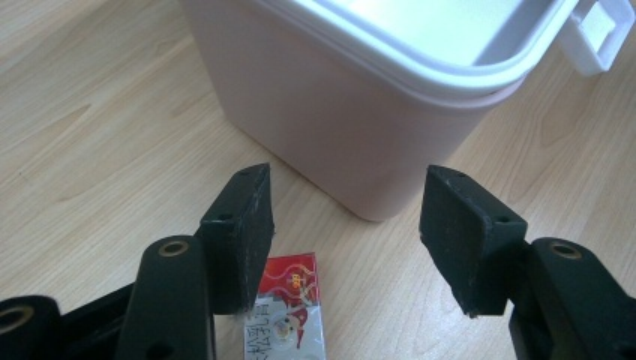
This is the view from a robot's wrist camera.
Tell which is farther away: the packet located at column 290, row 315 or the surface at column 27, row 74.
The surface at column 27, row 74.

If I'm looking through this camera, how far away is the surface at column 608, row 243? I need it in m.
About 0.211 metres.

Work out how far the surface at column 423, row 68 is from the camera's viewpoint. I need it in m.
About 0.089 metres.

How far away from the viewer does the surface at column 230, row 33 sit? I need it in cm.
About 13.5 centimetres.

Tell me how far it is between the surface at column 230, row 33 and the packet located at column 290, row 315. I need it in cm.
About 13.4 centimetres.

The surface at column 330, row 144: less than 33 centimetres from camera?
Yes.

